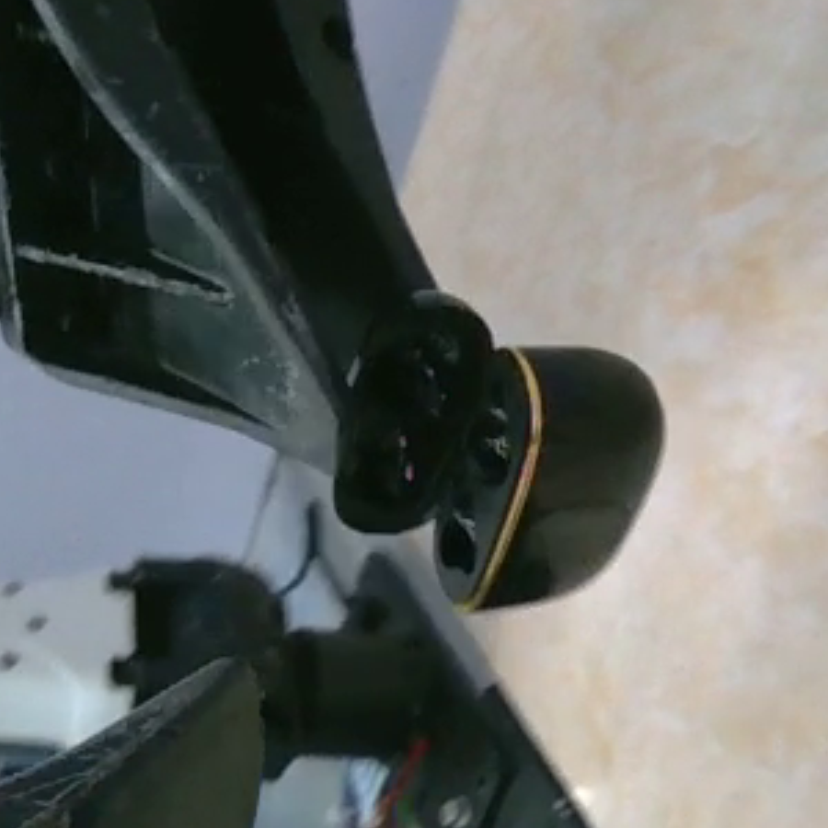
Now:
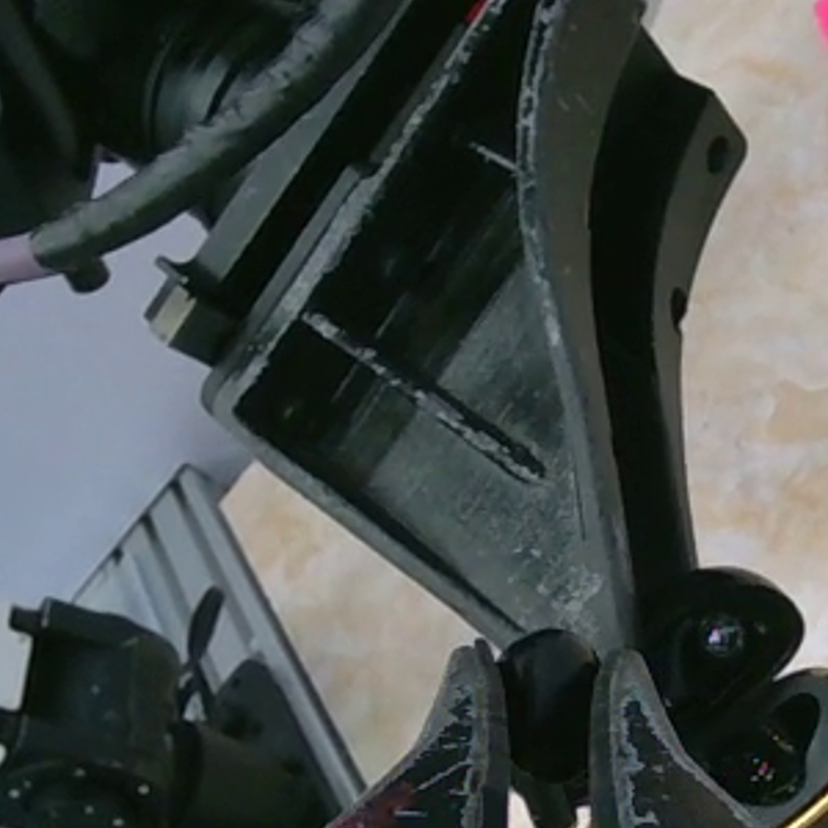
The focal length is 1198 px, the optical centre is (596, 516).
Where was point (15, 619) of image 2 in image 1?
[115, 582]
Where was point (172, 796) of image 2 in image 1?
[298, 696]
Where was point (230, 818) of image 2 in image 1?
[357, 701]
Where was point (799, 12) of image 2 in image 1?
out of view
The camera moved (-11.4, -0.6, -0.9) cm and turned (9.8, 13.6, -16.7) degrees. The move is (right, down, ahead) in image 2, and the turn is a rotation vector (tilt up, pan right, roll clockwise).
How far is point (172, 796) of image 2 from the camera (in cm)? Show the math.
Same point in image 1: (298, 696)
Lens distortion: small
Corrected for the turn = (298, 696) rotated by (-9.8, -13.6, 16.7) degrees = (-123, 787)
Shift in x = -123 - 172 = -295 px
Pixels from centre = -123 - 596 = -719 px
Depth = (focal length * move right - pixels from centre * move ahead) / shift = (1198 * (-11.4) - (-719) * (-0.9)) / (-295) = (-13657.2 - 647.1) / (-295) = -14304.3 / (-295) = 48.5 cm
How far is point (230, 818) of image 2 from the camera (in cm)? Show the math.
Same point in image 1: (357, 701)
Lens distortion: small
Corrected for the turn = (357, 701) rotated by (-9.8, -13.6, 16.7) degrees = (-55, 810)
Shift in x = -55 - 230 = -285 px
Pixels from centre = -55 - 596 = -651 px
Depth = (focal length * move right - pixels from centre * move ahead) / shift = (1198 * (-11.4) - (-651) * (-0.9)) / (-285) = (-13657.2 - 585.9) / (-285) = -14243.1 / (-285) = 50.0 cm
